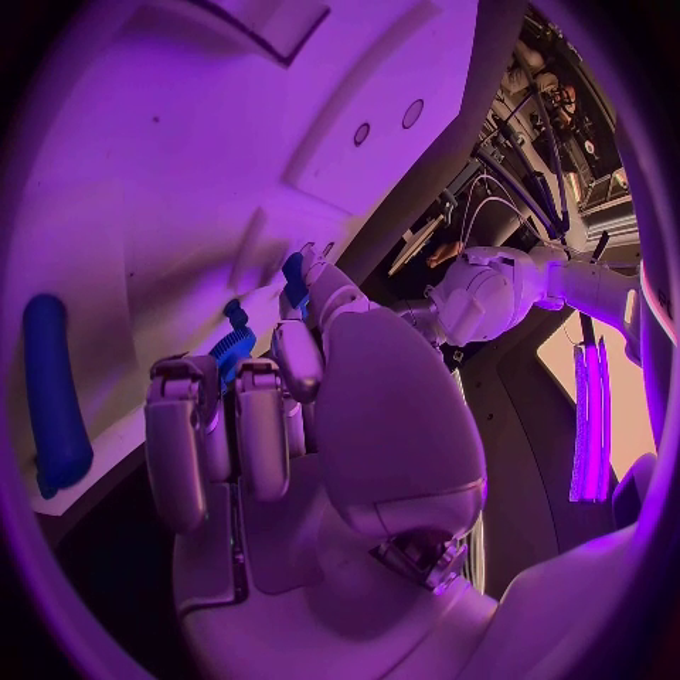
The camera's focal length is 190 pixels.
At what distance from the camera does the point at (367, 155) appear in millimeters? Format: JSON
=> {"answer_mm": 101}
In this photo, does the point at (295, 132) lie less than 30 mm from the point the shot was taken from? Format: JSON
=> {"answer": false}
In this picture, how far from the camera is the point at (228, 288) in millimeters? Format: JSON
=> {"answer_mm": 115}
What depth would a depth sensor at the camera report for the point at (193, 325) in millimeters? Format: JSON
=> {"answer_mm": 107}
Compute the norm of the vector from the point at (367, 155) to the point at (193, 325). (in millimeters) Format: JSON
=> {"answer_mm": 146}
